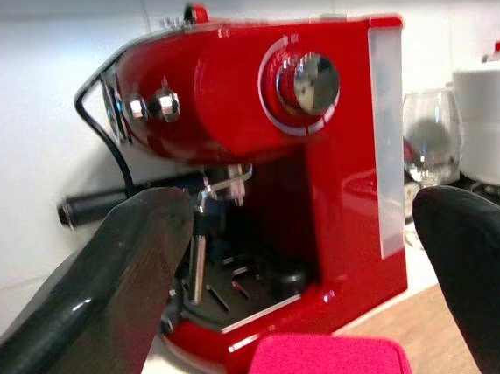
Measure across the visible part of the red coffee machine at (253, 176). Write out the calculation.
True span ≈ 26.2 cm
Edge pixels: (251, 22), (257, 341)
Apparent span = √((257 - 251)² + (341 - 22)²) = 319 px
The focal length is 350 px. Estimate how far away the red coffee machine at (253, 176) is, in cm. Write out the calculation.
Distance = focal length · true span / apparent span = 350 · 26.2 / 319 = 28.7 cm
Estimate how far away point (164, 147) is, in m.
0.29
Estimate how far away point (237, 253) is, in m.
0.43
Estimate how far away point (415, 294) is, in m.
0.38
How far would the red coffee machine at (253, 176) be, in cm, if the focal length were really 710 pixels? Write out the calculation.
Distance = focal length · true span / apparent span = 710 · 26.2 / 319 = 58.3 cm
